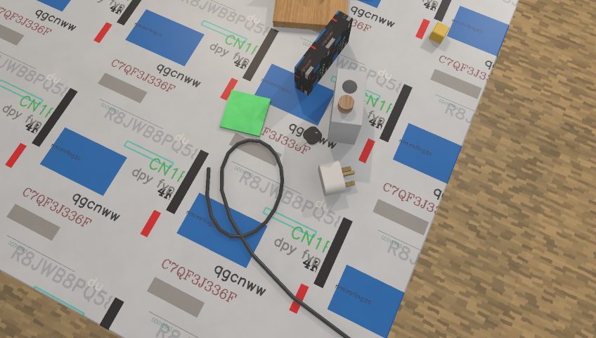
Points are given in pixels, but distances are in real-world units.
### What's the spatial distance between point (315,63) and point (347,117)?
~98 mm

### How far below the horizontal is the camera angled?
~74 degrees

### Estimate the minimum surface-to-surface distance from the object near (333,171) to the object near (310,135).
~39 mm

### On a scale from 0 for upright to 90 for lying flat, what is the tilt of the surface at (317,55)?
~90 degrees

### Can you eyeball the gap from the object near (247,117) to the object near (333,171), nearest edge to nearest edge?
~100 mm

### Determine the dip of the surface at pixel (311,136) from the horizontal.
~0 degrees

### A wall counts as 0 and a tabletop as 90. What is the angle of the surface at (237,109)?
~90 degrees

